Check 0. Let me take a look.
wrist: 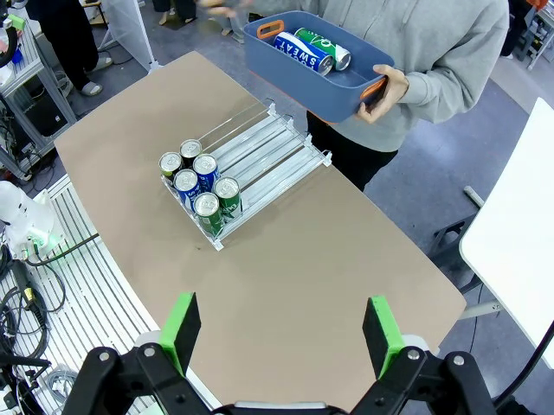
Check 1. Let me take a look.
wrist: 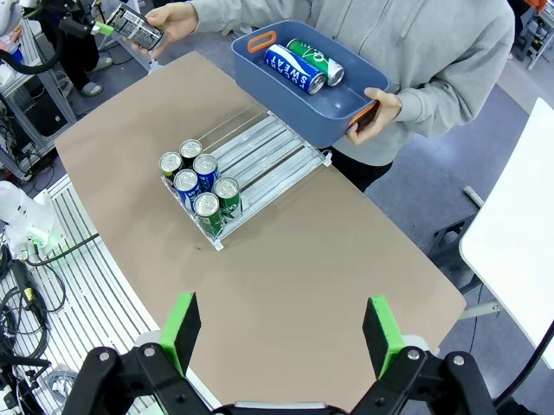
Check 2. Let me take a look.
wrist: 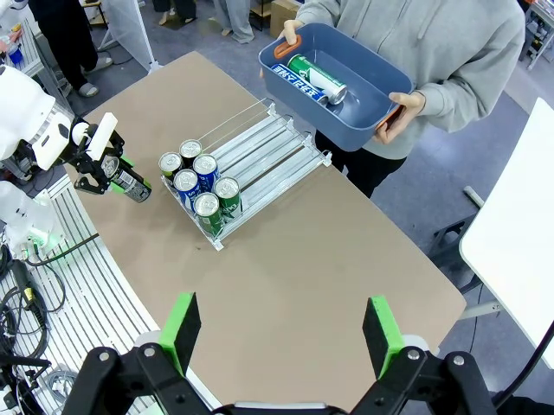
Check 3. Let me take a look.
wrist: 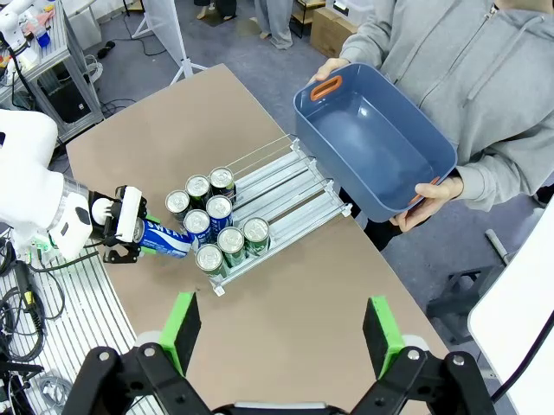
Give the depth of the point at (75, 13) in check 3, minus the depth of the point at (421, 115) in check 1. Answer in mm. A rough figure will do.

1309 millimeters

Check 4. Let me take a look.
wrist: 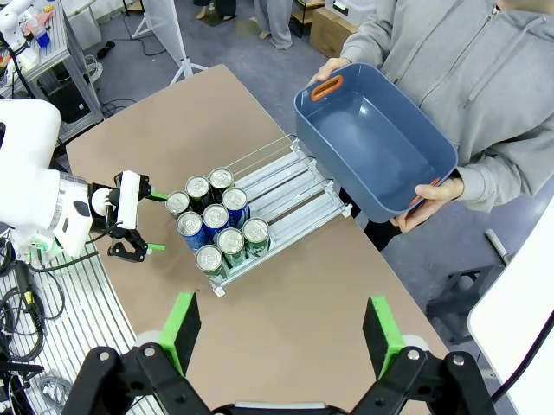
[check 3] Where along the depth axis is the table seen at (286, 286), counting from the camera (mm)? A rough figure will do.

693 millimeters

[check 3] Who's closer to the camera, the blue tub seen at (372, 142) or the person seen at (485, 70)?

The person

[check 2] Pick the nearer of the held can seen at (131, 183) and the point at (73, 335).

The held can seen at (131, 183)

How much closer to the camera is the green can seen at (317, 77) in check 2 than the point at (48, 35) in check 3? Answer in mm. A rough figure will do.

619 millimeters

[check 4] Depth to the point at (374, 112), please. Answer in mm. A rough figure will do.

622 millimeters

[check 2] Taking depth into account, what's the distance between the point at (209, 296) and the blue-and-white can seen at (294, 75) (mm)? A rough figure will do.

517 millimeters

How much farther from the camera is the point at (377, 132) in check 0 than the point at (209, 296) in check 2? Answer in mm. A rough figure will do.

142 millimeters

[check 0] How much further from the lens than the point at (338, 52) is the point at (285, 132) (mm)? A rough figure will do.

259 millimeters

